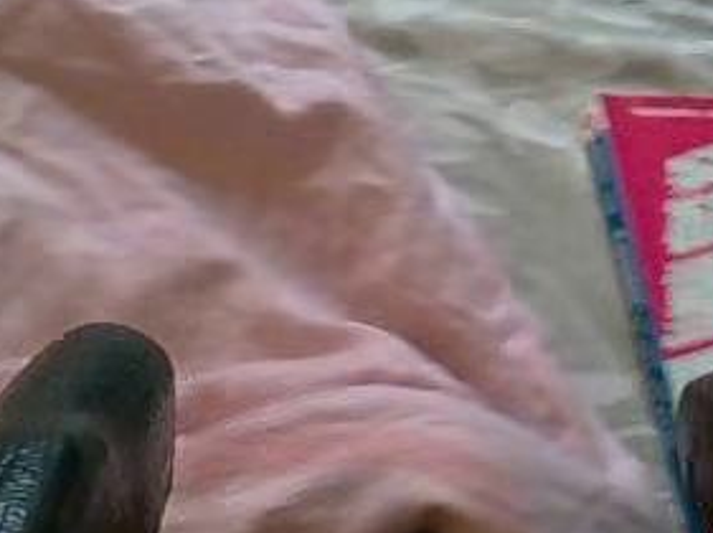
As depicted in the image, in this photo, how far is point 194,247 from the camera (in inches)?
9.72

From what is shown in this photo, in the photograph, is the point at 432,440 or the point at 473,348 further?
the point at 473,348

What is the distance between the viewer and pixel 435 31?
389 millimetres

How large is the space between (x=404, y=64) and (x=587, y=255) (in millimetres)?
103

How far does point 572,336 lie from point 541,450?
108 mm

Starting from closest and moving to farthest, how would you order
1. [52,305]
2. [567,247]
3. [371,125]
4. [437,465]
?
[437,465] < [52,305] < [371,125] < [567,247]

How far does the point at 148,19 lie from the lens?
0.908ft

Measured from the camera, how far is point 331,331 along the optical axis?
0.764 feet

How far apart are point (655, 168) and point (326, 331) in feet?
0.497

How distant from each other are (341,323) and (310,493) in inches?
2.40

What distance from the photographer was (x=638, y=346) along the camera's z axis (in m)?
0.292

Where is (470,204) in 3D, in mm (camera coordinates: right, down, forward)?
(36, -19, 328)

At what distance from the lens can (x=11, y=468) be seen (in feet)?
0.225

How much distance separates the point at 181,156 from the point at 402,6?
16.3cm

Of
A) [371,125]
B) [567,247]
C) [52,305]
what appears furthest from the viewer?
[567,247]

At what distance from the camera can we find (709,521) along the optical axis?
97 millimetres

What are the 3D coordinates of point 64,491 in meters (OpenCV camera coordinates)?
(-0.020, 0.015, 0.068)

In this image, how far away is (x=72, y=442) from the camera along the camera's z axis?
72 mm

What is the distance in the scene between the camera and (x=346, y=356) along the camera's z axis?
0.737 ft

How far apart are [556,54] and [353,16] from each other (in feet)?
0.251

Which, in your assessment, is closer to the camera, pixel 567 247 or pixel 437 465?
pixel 437 465

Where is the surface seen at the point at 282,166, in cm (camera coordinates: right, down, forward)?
(-1.8, -2.4, 26.0)

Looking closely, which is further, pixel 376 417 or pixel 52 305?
pixel 52 305
